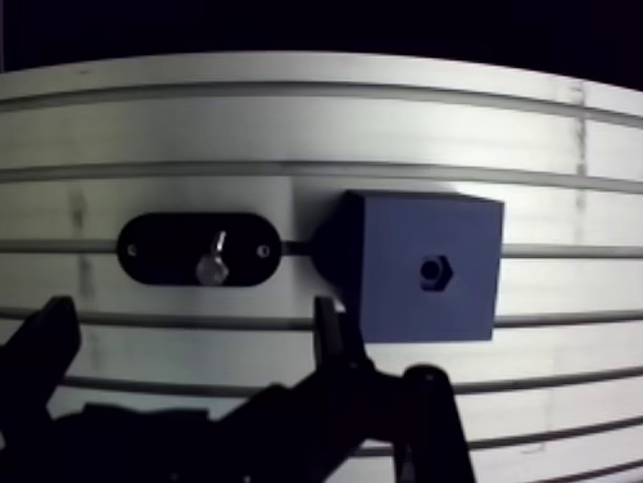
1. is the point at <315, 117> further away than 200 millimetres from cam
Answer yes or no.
yes
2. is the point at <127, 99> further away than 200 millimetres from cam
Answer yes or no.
yes
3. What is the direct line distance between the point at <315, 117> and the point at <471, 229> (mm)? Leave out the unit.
119
